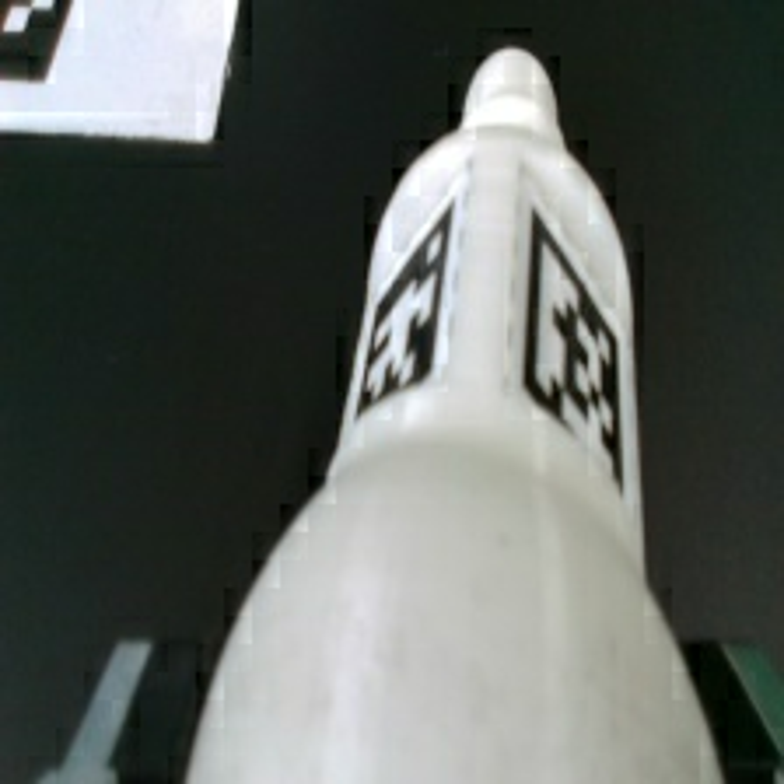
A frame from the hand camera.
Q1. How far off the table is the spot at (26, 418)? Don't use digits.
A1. zero centimetres

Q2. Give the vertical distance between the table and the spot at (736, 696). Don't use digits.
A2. three centimetres

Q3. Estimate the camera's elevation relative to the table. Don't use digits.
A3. ten centimetres

